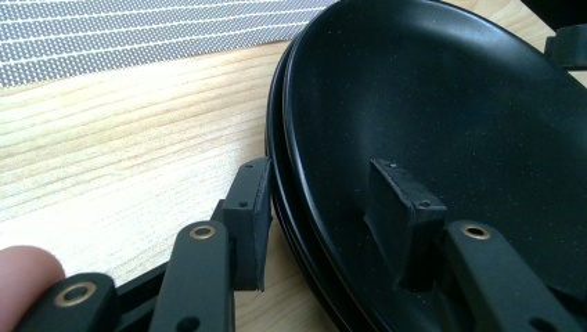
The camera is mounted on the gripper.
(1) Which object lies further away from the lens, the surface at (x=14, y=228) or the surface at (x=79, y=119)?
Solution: the surface at (x=79, y=119)
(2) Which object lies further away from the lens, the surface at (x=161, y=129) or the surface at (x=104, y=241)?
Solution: the surface at (x=161, y=129)
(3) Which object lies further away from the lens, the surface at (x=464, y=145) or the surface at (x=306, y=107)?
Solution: the surface at (x=464, y=145)
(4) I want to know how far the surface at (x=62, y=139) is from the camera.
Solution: about 12 cm
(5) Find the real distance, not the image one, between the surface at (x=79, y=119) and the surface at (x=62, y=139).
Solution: about 1 cm
